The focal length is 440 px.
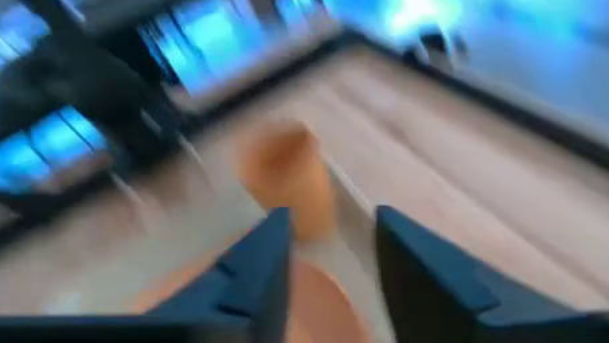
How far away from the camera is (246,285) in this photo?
6.6 cm

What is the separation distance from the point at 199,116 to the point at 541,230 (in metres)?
0.500

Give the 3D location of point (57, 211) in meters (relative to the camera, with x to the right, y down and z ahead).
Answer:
(-0.366, 0.059, 0.637)

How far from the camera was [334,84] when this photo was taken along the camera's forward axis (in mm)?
652

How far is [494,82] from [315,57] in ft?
0.996

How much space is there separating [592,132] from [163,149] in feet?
1.722

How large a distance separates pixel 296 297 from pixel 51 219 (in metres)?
0.446

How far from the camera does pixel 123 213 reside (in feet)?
1.934

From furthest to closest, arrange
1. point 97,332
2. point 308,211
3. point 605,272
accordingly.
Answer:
point 308,211 → point 605,272 → point 97,332

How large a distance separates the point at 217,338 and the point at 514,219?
1.302 feet

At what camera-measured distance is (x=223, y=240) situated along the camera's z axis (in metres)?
0.483

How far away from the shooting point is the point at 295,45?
0.766m

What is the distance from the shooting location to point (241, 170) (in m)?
0.397

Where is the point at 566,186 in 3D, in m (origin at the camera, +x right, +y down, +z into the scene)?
(0.234, 0.013, 0.393)

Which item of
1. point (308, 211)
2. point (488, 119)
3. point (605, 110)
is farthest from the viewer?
point (605, 110)

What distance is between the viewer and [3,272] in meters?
0.586

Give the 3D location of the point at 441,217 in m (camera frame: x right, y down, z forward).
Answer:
(0.128, 0.042, 0.414)

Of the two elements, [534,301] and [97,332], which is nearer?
[97,332]

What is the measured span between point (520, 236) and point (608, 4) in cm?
226.1

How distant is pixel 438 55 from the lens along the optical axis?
601mm

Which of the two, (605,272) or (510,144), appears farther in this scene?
(510,144)

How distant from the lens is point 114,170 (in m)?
0.638

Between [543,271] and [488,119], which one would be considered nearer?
[543,271]
